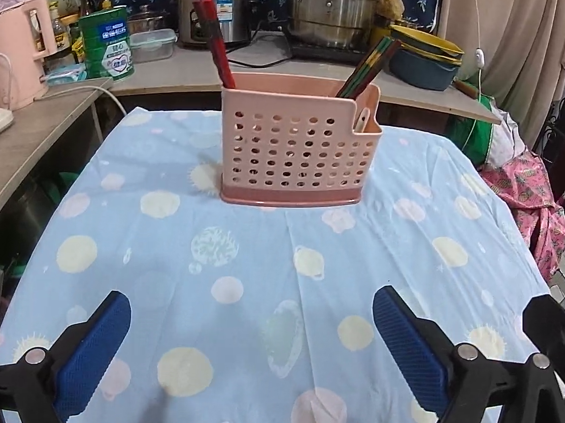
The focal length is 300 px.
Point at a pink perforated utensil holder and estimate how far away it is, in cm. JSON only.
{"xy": [293, 150], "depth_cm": 32.1}
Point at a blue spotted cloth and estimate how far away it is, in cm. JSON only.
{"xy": [252, 394], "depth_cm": 20.7}
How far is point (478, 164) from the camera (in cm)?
78.8
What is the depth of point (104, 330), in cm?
8.6
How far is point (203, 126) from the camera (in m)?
0.507
